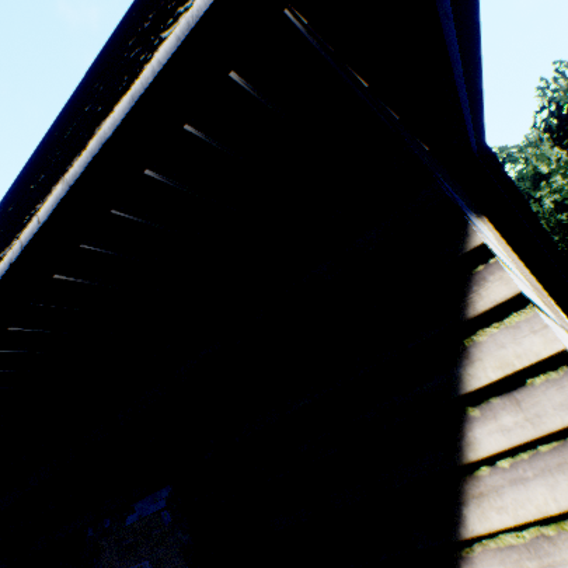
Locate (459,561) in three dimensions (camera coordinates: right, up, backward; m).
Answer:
(0.64, -1.06, -1.78)

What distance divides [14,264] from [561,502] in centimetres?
215

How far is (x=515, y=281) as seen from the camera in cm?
196

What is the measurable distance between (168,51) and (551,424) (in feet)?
5.77

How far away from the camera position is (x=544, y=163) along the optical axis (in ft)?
211

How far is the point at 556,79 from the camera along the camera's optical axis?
6803 centimetres

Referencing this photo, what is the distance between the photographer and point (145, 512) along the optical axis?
270 centimetres

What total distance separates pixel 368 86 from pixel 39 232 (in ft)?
6.00

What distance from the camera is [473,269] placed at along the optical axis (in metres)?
1.93

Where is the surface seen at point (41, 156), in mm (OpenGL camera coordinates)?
(-819, 426, -1412)

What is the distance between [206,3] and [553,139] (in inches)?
3169

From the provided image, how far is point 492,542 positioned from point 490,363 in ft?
2.12

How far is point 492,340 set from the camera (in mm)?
1851

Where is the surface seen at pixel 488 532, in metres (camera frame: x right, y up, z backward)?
(0.73, -0.92, -1.75)

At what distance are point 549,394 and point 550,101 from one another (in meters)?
78.8

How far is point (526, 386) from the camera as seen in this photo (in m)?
1.77

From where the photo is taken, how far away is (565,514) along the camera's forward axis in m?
1.65

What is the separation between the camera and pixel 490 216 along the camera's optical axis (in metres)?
8.28
